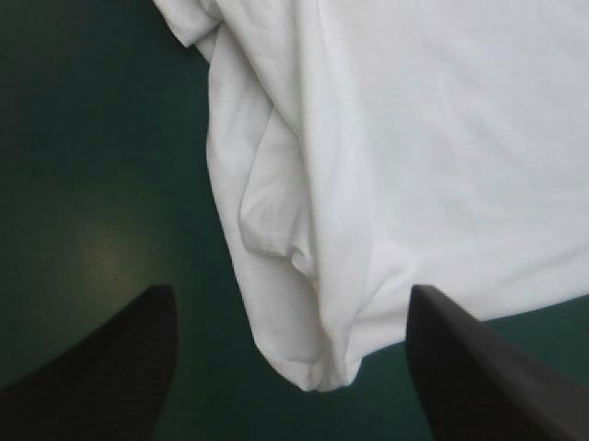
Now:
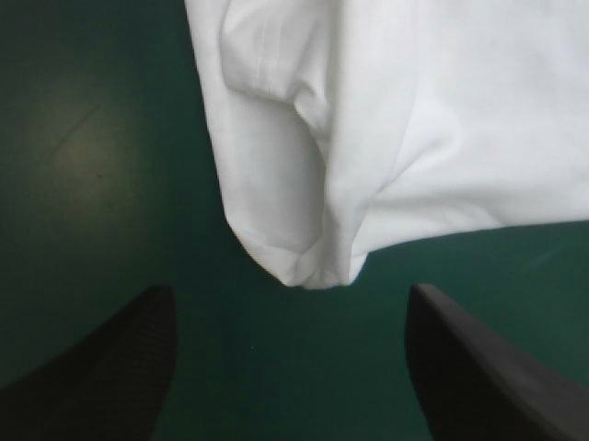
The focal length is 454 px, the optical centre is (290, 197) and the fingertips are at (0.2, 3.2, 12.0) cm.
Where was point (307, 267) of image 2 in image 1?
[318, 375]
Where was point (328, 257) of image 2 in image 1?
[329, 366]
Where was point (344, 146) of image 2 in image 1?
[327, 287]
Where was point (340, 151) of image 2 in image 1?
[325, 290]
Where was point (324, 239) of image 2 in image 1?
[325, 352]
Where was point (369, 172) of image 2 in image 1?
[347, 301]
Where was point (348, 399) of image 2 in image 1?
out of view
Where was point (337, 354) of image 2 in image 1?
out of view
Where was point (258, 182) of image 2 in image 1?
[275, 314]
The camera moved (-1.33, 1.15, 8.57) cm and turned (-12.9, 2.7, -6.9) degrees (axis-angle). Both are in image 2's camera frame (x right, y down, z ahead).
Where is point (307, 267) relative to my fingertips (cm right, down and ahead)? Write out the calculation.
Same point in image 1: (318, 375)
Lens distortion: small
With the camera's turn undone = (318, 375) rotated by (12.9, -2.7, 6.9) degrees = (281, 266)
Parallax in x = 281 - 307 = -26 px
Pixels from centre = 281 - 290 = -9 px
Depth = (focal length * move right - pixels from centre * move ahead) / parallax = (454 * (-1.33) - (-9) * 8.57) / (-26) = (-603.82 - (-77.13)) / (-26) = -526.69 / (-26) = 20.3 cm
Right of the camera = (x - centre x) * depth / focal length = (307 - 290) * 20.3 / 454 = 0.8 cm
Down from the camera = (y - centre y) * depth / focal length = (267 - 197) * 20.3 / 454 = 3.1 cm
Offset = (right, down, depth) - fingertips = (0.8, 3.1, 20.3) - (0.2, 3.2, 12.0) = (0.6, -0.1, 8.3) cm
Would the fingertips close on that exact spot? no
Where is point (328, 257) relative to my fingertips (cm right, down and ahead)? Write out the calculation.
Same point in image 1: (329, 366)
Lens distortion: small
With the camera's turn undone = (329, 366) rotated by (12.9, -2.7, 6.9) degrees = (292, 259)
Parallax in x = 292 - 328 = -36 px
Pixels from centre = 292 - 290 = 2 px
Depth = (focal length * move right - pixels from centre * move ahead) / parallax = (454 * (-1.33) - 2 * 8.57) / (-36) = (-603.82 - 17.14) / (-36) = -620.96 / (-36) = 17.2 cm
Right of the camera = (x - centre x) * depth / focal length = (328 - 290) * 17.2 / 454 = 1.4 cm
Down from the camera = (y - centre y) * depth / focal length = (257 - 197) * 17.2 / 454 = 2.3 cm
Offset = (right, down, depth) - fingertips = (1.4, 2.3, 17.2) - (0.2, 3.2, 12.0) = (1.2, -0.9, 5.2) cm
Would the fingertips close on that exact spot? no
